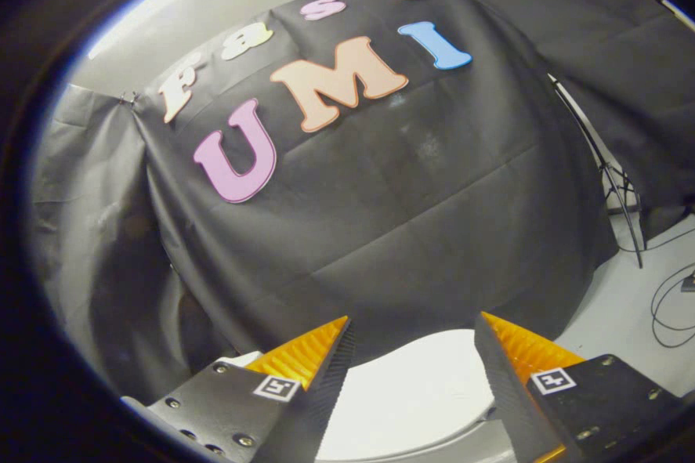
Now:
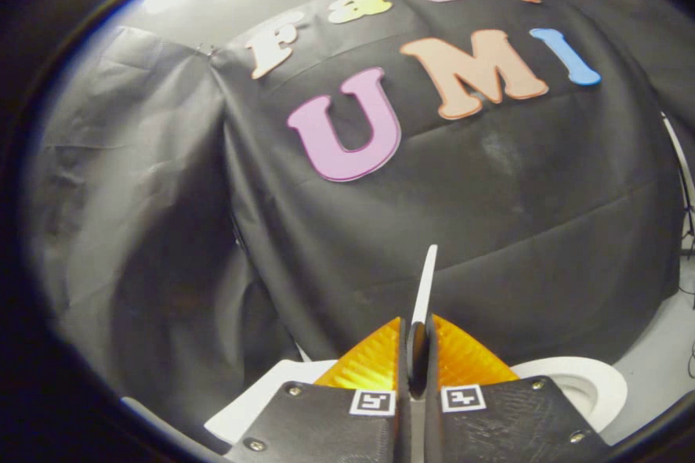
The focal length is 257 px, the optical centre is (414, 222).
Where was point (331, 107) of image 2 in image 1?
[222, 140]
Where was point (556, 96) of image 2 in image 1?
[419, 86]
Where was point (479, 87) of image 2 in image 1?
[337, 96]
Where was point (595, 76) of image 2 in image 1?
[465, 57]
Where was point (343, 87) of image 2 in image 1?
[230, 120]
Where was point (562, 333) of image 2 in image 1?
[472, 311]
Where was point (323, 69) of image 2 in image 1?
[214, 107]
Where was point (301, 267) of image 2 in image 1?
[223, 280]
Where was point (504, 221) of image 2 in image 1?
[375, 212]
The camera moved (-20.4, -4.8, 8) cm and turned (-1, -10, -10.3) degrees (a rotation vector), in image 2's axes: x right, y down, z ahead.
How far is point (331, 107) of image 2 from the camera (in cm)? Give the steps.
In image 1: (222, 140)
Lens distortion: too large to triangulate
Depth ≈ 64.3 cm
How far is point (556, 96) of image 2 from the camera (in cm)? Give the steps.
In image 1: (419, 86)
Lens distortion: too large to triangulate
Depth ≈ 58.3 cm
